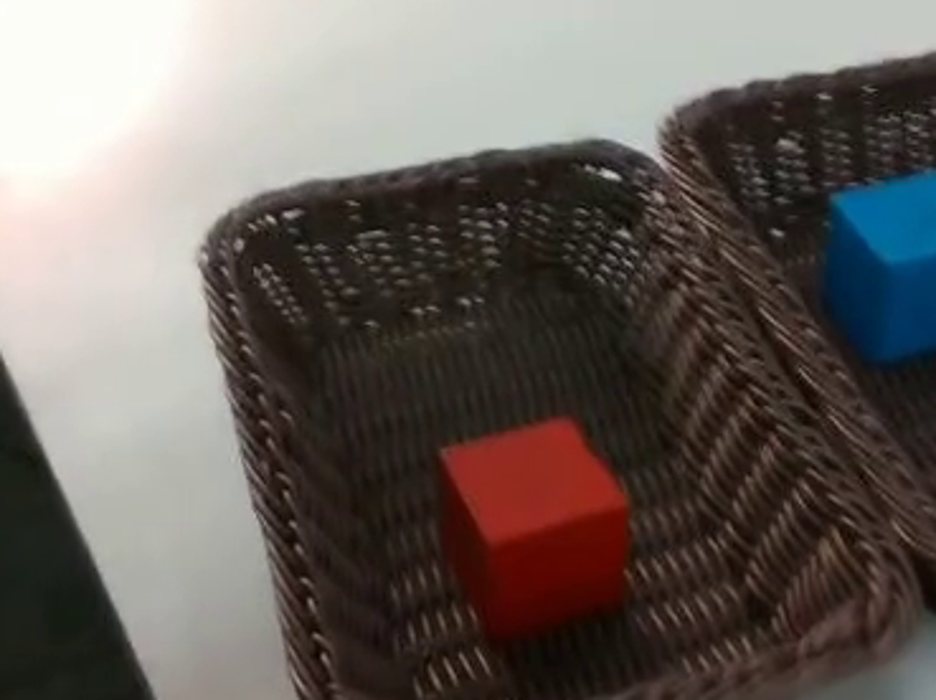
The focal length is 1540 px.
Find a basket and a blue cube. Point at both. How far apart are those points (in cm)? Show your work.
Basket: at (404, 315), depth ≈ 65.0 cm
Blue cube: at (916, 252), depth ≈ 58.5 cm
Gap across the image ≈ 19.8 cm
Depth gap = 65.0 - 58.5 = 6.5 cm
Total distance = √(gap across the image² + depth gap²) = √(19.8² + 6.5²) = 20.8 cm
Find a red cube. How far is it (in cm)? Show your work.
Location: (533, 508)
Edges: (511, 433), (562, 621)
Span in pixels = √((562 - 511)² + (621 - 433)²) = 195 px
Physical span ≈ 6.7 cm
Distance from the camera = focal length × physical span / span in pixels = 1540 × 6.7 / 195 = 52.9 cm
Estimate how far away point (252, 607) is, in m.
0.553
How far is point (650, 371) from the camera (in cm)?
61.6
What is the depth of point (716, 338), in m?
0.570
